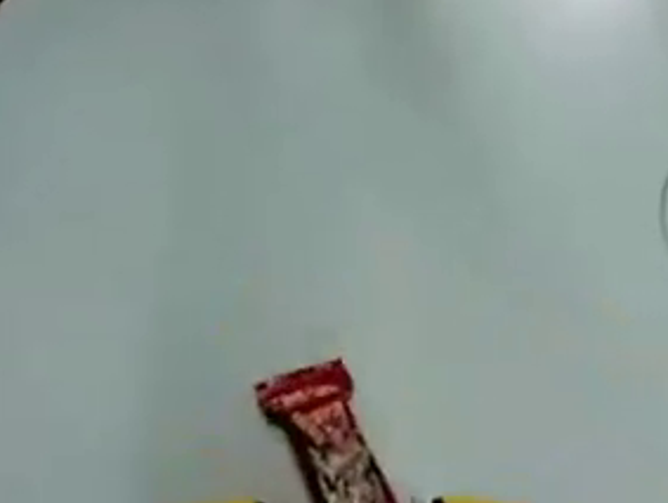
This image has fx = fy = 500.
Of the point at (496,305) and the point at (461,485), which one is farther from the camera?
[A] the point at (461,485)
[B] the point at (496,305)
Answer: [B]
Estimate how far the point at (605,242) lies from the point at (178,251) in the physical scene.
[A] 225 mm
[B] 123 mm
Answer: [A]
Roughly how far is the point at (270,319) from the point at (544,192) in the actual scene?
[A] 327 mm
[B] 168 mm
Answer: [B]
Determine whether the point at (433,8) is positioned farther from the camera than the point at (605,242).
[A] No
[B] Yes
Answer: [B]
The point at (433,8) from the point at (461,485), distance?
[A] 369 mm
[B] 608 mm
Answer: [A]
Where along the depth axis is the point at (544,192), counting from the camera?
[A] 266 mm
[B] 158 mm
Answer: [A]
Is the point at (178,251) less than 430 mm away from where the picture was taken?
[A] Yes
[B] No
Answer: [A]
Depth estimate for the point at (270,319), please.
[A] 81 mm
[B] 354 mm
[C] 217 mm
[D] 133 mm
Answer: [C]
